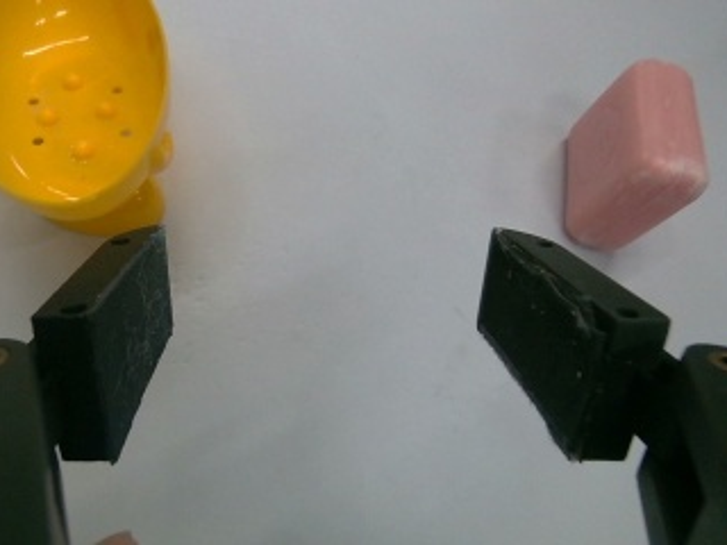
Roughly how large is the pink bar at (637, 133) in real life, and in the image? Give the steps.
True size ≈ 7.9 cm
Opposite edges: (637, 64), (637, 237)
Size in the image = 237 - 64 = 173 px
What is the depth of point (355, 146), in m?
0.237
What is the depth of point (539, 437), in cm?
18.2
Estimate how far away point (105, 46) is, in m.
0.205
